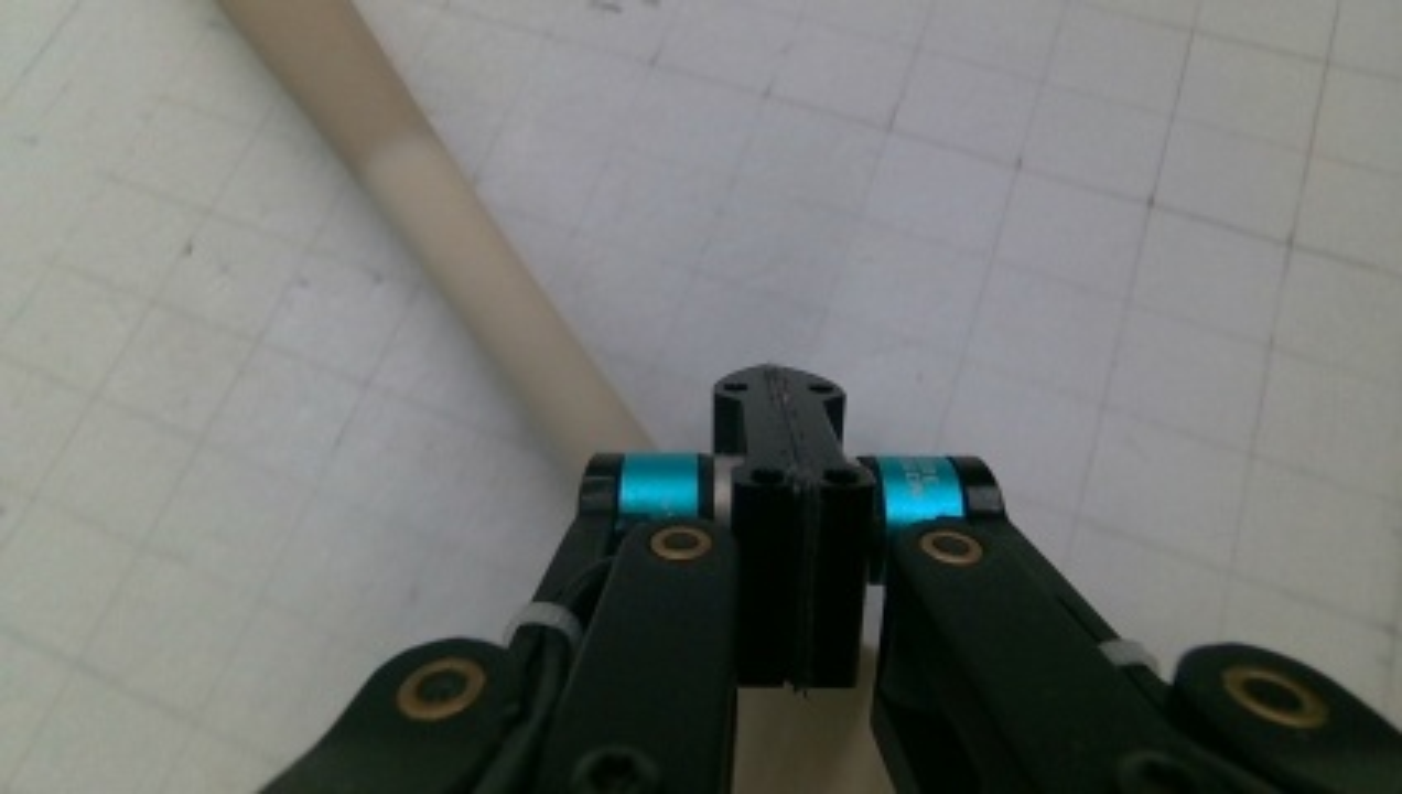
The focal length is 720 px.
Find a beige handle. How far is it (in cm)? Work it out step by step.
Location: (312, 41)
Edges: (407, 244), (473, 194)
Apparent span = √((473 − 407)² + (244 − 194)²) = 83 px
Actual span ≈ 1.5 cm
Distance = focal length × actual span / apparent span = 720 × 1.5 / 83 = 13.0 cm
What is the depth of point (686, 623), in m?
0.057
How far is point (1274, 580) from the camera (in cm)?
10.9
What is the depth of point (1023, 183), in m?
0.130
